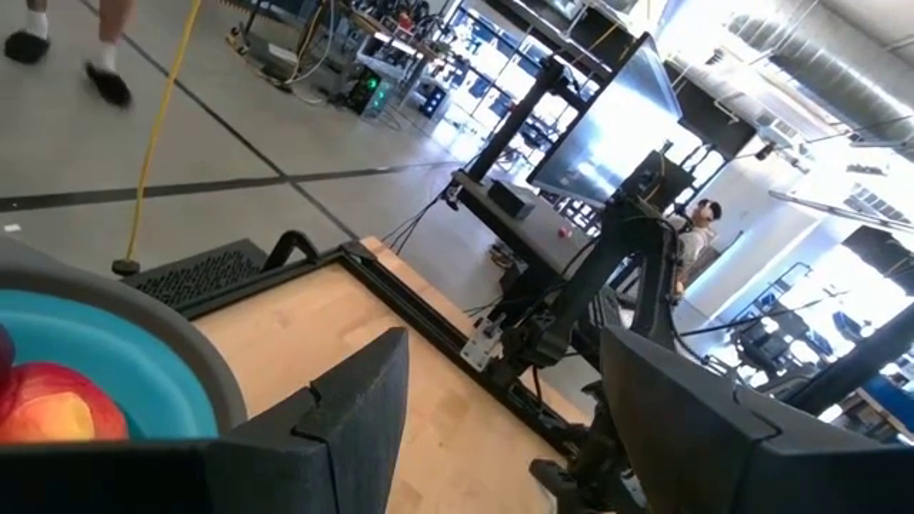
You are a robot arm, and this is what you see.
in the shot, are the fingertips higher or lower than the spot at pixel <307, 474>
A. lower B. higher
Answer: B.
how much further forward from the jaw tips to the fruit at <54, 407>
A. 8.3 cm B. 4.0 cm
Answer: A.
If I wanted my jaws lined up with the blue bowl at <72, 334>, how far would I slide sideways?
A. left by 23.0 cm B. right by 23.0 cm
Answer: A.
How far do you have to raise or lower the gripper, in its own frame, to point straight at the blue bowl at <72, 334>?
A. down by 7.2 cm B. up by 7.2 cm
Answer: A.
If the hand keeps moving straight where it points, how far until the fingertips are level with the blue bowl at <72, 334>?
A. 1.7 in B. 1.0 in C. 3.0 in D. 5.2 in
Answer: D.
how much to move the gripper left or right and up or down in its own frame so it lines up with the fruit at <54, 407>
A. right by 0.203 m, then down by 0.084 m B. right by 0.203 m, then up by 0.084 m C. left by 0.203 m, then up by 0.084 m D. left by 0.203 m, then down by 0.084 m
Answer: D.
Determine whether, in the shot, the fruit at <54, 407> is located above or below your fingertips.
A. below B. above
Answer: A.
